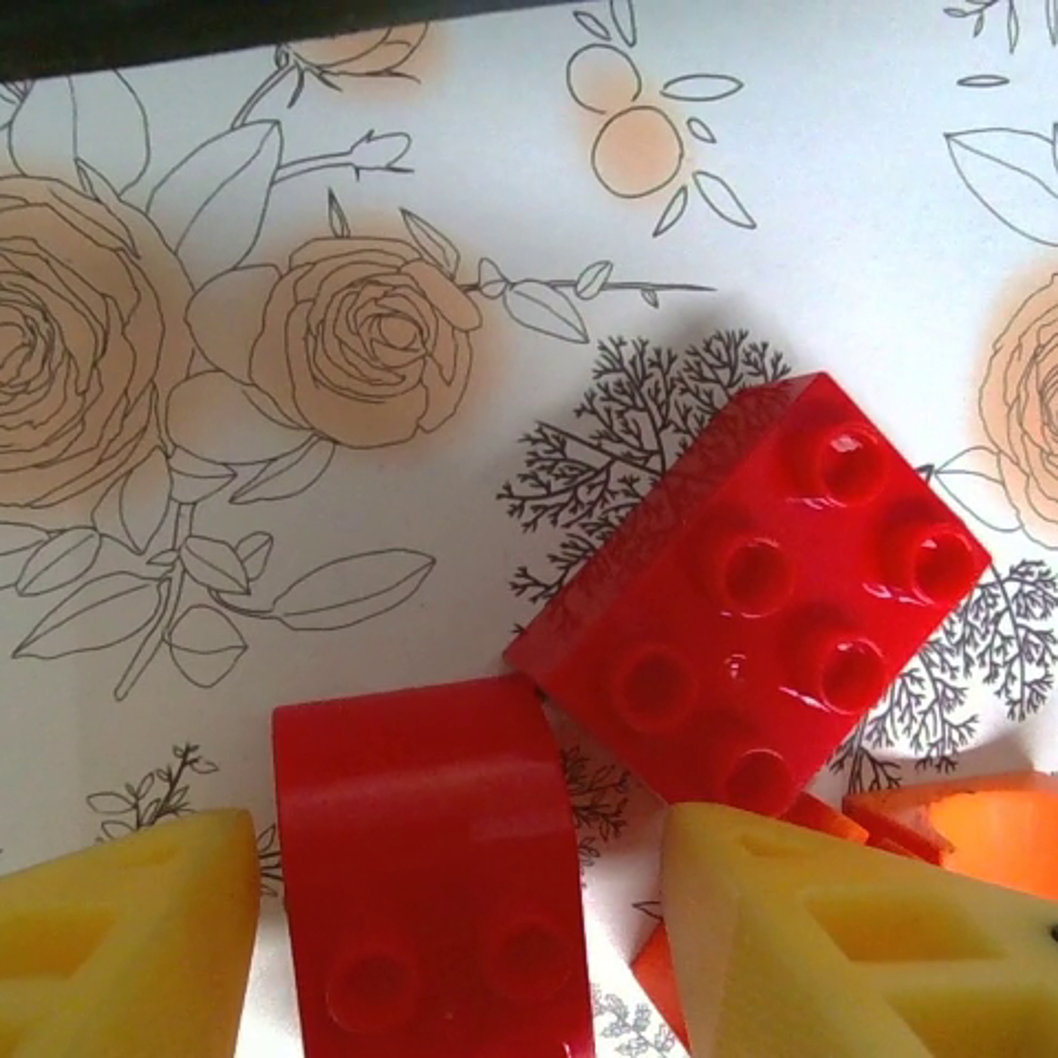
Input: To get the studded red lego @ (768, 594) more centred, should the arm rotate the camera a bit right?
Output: Yes
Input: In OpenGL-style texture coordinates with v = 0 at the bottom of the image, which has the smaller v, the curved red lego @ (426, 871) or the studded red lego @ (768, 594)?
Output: The curved red lego
